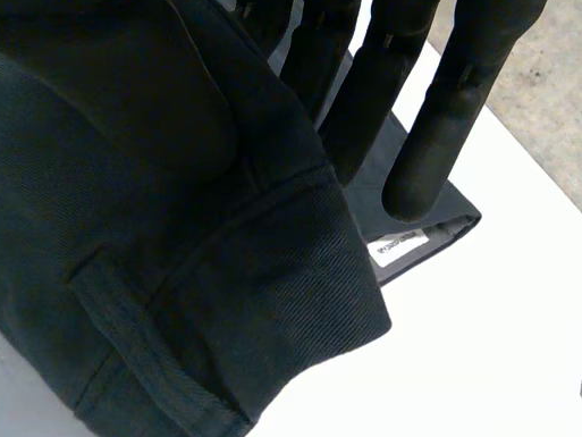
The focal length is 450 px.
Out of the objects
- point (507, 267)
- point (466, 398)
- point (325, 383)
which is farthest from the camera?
point (507, 267)

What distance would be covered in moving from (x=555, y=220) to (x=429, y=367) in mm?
390

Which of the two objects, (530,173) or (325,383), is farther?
(530,173)

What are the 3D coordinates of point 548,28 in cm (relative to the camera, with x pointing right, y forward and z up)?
(35.0, 61.2, 25.8)

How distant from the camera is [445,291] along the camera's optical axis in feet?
1.019

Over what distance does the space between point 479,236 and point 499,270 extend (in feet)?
0.106

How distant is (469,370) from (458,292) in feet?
0.194

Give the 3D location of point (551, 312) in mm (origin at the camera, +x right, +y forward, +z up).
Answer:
(222, 390, -80)

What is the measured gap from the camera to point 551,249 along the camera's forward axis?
0.484m

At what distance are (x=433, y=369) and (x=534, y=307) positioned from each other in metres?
0.169

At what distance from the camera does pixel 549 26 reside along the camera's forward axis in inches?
24.03

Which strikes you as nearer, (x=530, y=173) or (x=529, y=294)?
(x=529, y=294)

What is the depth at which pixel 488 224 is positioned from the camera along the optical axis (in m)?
0.417

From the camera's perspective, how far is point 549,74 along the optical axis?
628mm

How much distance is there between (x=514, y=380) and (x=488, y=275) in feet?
0.284

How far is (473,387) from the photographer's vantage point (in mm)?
271

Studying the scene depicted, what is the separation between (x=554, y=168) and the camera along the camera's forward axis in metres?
0.661

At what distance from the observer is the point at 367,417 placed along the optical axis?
21.3 centimetres

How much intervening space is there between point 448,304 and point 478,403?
2.49 inches

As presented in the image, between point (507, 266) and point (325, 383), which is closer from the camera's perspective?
point (325, 383)

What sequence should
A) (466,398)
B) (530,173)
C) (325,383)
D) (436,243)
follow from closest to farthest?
(325,383)
(466,398)
(436,243)
(530,173)

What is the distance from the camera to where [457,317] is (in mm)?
302

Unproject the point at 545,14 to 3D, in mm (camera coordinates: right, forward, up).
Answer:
(344, 609, 277)
